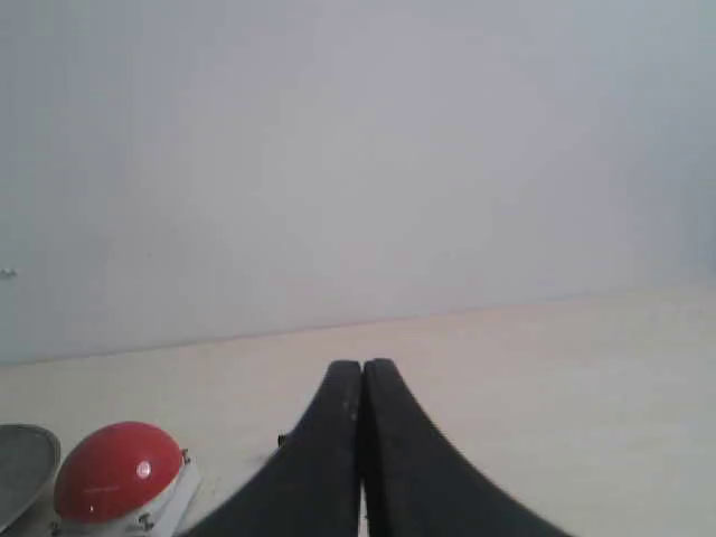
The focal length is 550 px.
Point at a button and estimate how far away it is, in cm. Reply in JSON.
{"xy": [118, 473], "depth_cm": 39.5}
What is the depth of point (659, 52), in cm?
60.6
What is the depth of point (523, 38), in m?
0.597
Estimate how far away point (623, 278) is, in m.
0.702
